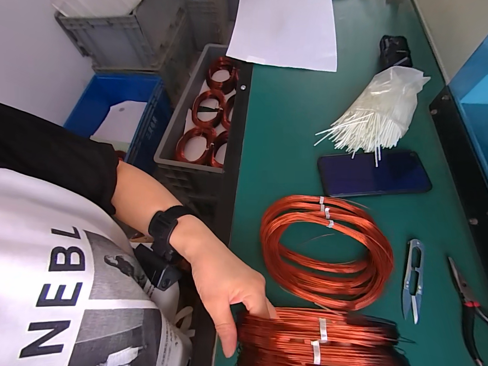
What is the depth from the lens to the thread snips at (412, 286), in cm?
30.4
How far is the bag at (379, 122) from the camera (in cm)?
41.6
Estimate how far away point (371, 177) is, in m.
0.37
